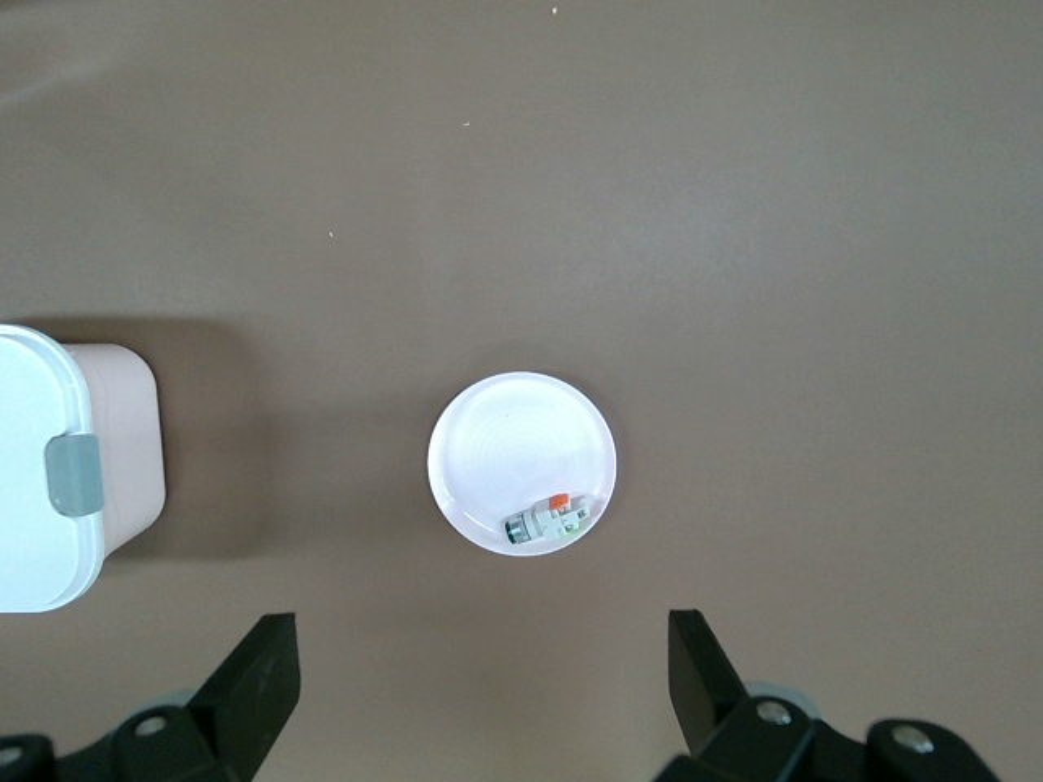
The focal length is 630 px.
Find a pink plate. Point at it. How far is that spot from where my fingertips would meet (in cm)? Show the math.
Where the fingertips would meet: at (483, 623), depth: about 16.4 cm
Pink plate: at (507, 440), depth: about 62.8 cm
Forward = object depth - fingertip depth = 62.8 - 16.4 = 46.4 cm
Right of the fingertips: about -0.7 cm
Down from the fingertips: about -1.3 cm
Straight-line distance = sqrt(forward^2 + right^2 + down^2) = sqrt(46.4^2 + (-0.7)^2 + (-1.3)^2) = 46.4 cm
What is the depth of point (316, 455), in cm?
64.5
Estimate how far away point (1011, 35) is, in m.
0.557
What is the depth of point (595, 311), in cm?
61.0
